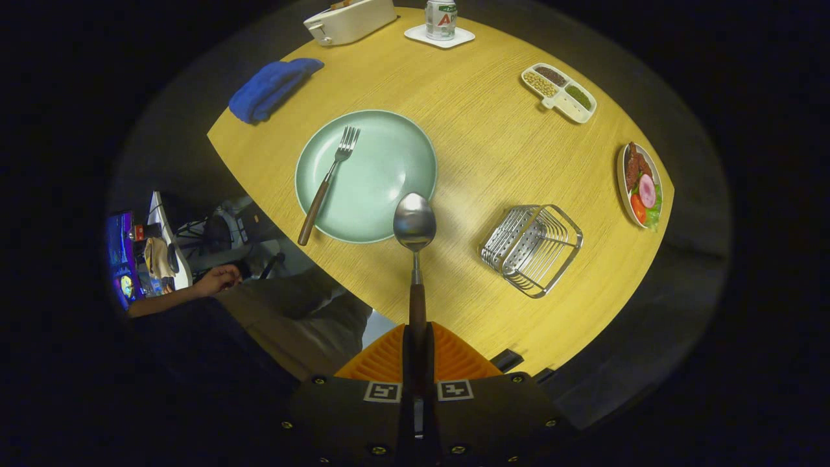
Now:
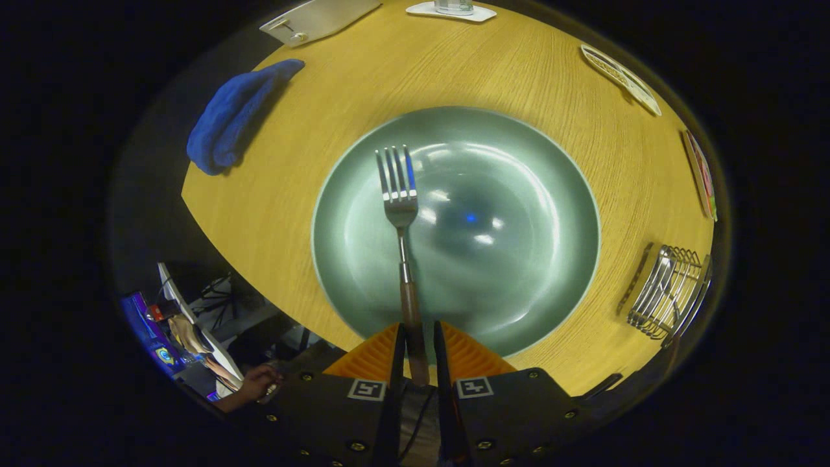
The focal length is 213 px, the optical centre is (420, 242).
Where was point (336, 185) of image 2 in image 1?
[318, 137]
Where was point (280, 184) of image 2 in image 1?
[290, 135]
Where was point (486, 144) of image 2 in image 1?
[392, 127]
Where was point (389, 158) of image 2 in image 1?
[345, 129]
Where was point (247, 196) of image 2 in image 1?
[267, 139]
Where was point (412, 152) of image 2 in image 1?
[357, 128]
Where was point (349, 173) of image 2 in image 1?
[325, 133]
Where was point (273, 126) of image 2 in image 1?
[296, 102]
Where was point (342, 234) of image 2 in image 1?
[312, 160]
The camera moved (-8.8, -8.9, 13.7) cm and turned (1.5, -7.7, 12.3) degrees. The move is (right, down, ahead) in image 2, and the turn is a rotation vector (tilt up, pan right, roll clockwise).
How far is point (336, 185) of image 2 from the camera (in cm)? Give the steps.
Match in image 1: (318, 137)
Lens distortion: too large to triangulate
Estimated depth ≈ 13.0 cm
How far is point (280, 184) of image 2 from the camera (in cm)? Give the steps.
Match in image 1: (290, 135)
Lens distortion: too large to triangulate
Estimated depth ≈ 16.4 cm
